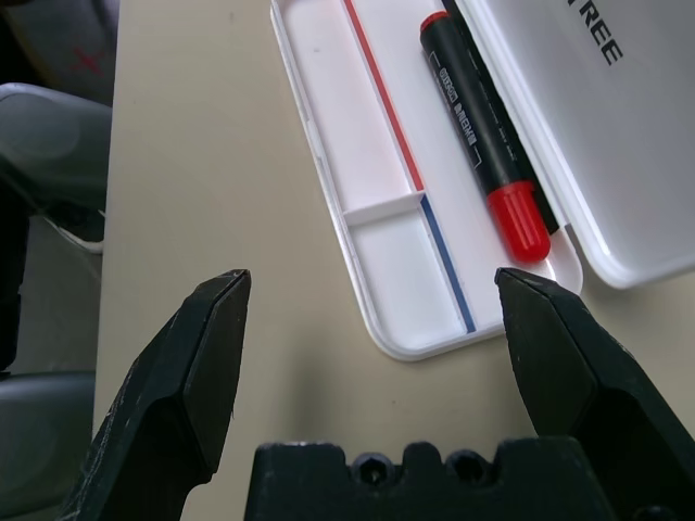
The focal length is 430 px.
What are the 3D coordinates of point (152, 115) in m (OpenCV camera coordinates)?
(-0.091, -0.070, 0.206)

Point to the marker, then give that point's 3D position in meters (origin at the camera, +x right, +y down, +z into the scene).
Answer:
(482, 140), at (0.061, -0.051, 0.181)

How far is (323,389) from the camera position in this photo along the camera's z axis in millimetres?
169

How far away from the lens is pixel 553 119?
0.171 m

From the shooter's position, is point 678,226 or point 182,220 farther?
point 182,220

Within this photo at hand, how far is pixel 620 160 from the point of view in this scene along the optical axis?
5.70 inches

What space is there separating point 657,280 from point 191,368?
0.150 metres

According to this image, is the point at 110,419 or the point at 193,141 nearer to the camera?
the point at 110,419

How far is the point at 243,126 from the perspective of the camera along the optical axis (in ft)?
0.669

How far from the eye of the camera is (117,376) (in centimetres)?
16.9

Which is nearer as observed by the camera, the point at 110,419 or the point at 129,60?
the point at 110,419

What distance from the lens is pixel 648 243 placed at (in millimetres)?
142

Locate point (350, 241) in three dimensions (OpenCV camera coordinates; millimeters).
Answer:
(4, -8, 178)

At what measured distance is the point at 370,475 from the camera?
0.207ft

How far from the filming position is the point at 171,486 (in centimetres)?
7.7

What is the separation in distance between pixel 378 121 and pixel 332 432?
0.138 m

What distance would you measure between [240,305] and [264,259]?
7.3 cm

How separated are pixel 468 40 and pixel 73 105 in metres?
0.336
